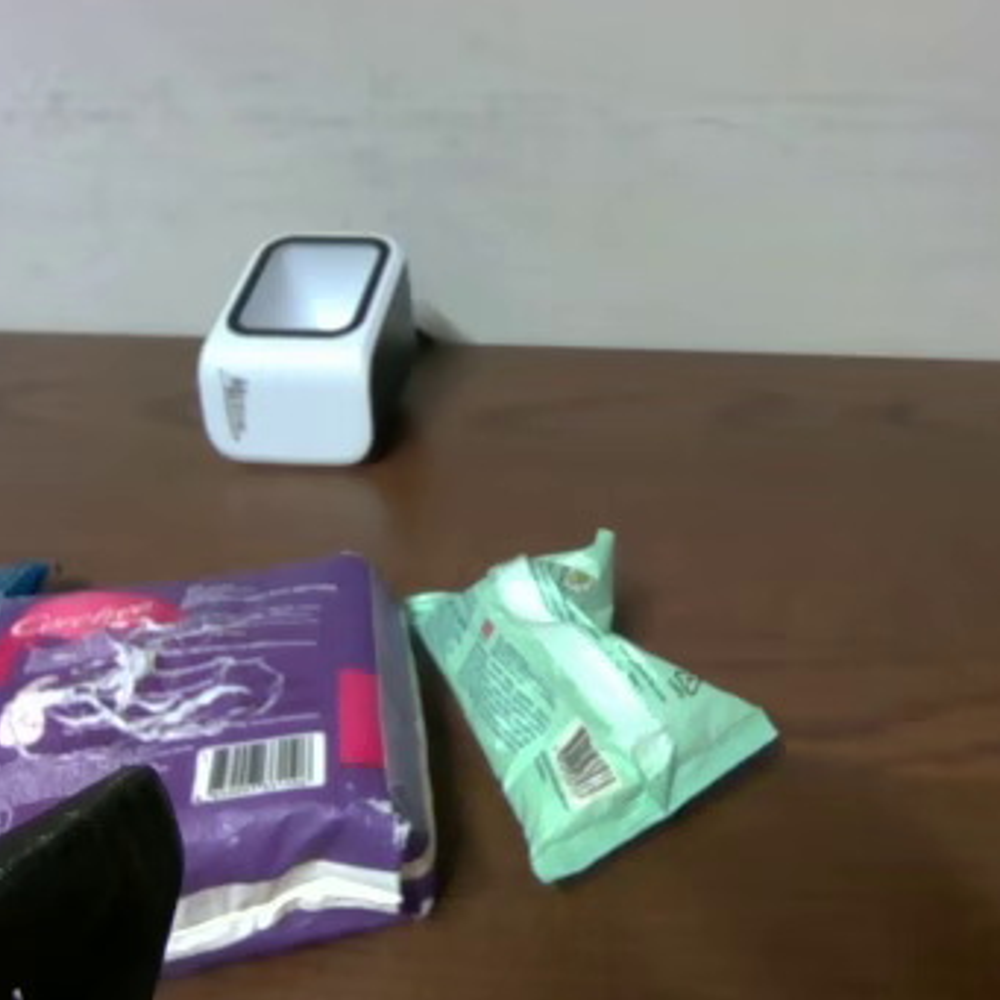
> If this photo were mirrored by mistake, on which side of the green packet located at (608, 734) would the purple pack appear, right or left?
right
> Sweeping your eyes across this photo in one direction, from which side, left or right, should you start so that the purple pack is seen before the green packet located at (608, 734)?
left
